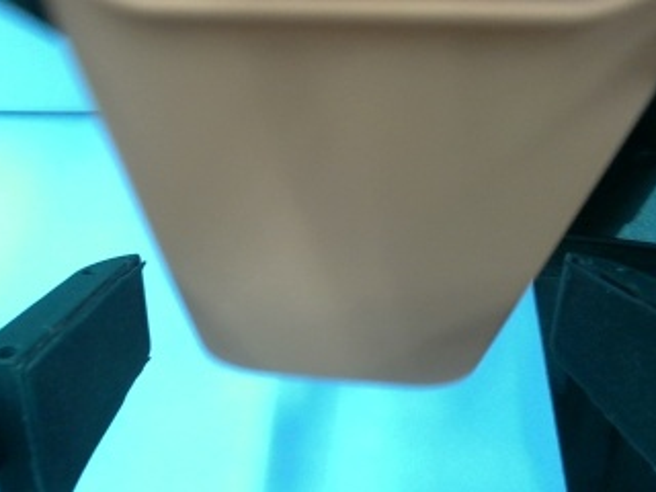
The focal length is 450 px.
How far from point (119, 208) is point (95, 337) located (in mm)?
172

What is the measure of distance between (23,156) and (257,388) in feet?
0.62

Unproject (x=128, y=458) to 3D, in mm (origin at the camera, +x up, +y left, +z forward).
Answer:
(-82, 77, 166)

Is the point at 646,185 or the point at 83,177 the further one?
the point at 646,185

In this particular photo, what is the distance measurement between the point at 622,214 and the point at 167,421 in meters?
0.44

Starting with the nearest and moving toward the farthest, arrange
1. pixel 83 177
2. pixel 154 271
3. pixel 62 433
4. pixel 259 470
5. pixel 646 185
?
pixel 62 433
pixel 259 470
pixel 154 271
pixel 83 177
pixel 646 185

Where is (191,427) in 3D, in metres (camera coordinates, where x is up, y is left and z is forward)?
(-0.071, 0.054, 0.172)

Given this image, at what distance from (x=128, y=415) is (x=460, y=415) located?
131 millimetres

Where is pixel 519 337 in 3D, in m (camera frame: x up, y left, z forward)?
(-0.038, -0.079, 0.189)

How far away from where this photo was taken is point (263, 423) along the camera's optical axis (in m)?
0.17

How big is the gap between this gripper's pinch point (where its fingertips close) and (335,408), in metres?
0.08

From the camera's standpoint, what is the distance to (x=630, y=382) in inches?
2.88

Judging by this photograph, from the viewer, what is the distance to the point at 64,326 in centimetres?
6.5

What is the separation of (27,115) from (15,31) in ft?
0.22

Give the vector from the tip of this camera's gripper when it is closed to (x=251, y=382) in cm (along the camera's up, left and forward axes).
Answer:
(-4.8, 3.5, 6.7)

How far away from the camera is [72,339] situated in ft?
0.21

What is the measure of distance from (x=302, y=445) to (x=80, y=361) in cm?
12.1

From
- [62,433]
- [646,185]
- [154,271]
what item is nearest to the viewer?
[62,433]

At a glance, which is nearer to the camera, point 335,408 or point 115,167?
point 335,408

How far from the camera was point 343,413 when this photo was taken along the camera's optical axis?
175mm

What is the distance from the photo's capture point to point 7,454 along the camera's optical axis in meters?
0.06

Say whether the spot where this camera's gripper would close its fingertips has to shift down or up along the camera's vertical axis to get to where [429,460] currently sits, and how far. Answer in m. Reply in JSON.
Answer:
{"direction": "down", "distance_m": 0.072}

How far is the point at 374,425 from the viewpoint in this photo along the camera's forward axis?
0.17 m

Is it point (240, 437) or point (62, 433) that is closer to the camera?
point (62, 433)

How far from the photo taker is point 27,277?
0.20m

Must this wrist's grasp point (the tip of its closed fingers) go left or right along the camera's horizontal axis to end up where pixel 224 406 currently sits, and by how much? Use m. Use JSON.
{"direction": "left", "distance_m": 0.045}

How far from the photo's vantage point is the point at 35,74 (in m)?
0.23
